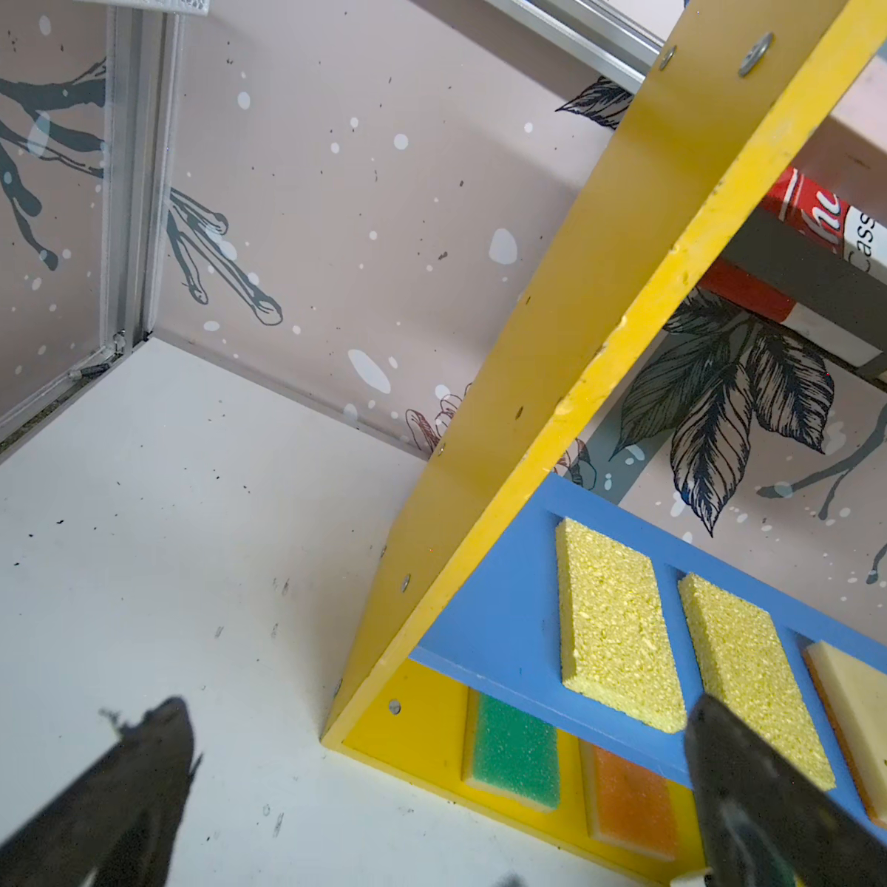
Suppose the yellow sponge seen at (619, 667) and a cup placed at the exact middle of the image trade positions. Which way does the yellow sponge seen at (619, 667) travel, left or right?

Left.

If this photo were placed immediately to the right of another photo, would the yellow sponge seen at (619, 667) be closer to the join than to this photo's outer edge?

No.

